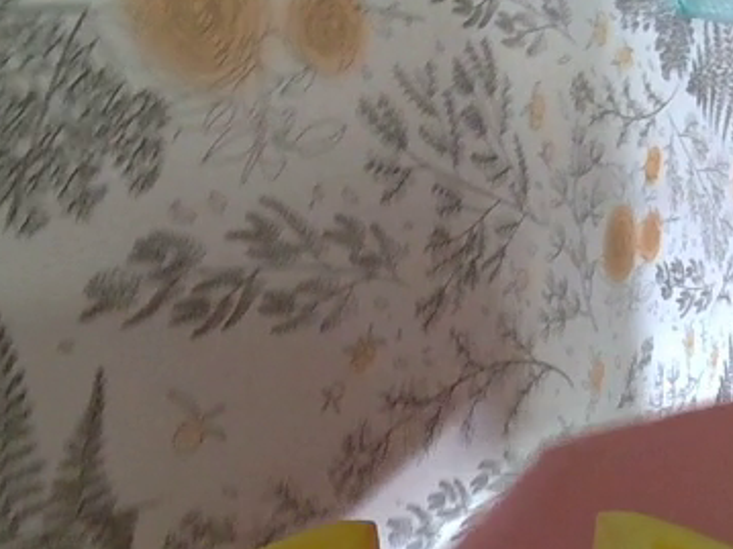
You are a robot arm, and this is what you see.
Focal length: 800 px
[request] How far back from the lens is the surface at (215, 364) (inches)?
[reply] 8 in
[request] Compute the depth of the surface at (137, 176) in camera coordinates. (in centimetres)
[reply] 19 cm
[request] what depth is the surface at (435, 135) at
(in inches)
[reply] 10 in
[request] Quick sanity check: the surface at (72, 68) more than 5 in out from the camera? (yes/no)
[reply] yes
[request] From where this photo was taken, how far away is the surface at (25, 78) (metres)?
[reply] 0.16 m
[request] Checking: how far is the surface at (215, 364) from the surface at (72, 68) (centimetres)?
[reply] 8 cm
